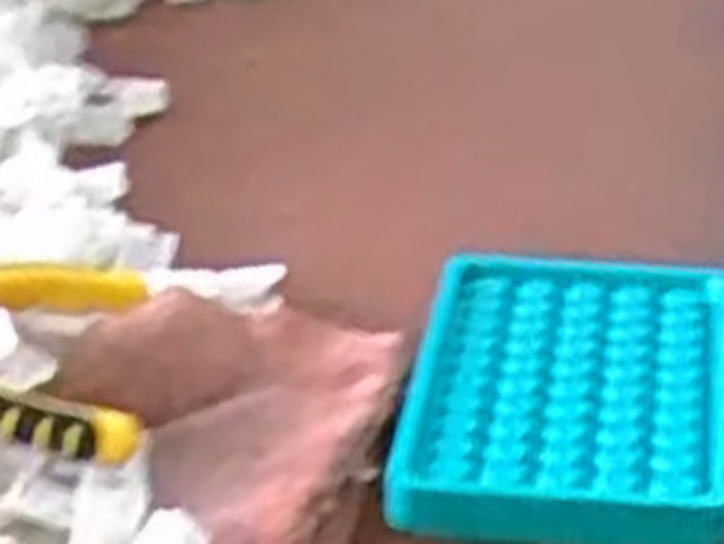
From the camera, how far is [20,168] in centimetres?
71.3

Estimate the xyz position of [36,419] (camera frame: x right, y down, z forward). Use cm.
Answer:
(-9.8, 4.5, 52.0)

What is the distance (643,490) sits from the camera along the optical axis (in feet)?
1.621

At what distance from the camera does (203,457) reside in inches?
20.83

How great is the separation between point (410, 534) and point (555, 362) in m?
0.080

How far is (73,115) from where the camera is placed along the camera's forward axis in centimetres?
79.7

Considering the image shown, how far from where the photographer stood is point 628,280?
0.586 metres

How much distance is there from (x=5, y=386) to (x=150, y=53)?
0.356m

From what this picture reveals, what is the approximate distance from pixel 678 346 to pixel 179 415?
0.530ft

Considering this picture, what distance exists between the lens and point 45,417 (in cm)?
51.9

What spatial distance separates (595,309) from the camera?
57.6cm

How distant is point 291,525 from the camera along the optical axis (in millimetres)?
498

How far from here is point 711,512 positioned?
483 millimetres

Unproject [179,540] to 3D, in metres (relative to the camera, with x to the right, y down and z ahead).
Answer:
(-0.049, 0.072, 0.466)

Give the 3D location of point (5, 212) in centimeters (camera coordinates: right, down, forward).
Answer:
(-14.1, -2.3, 67.7)
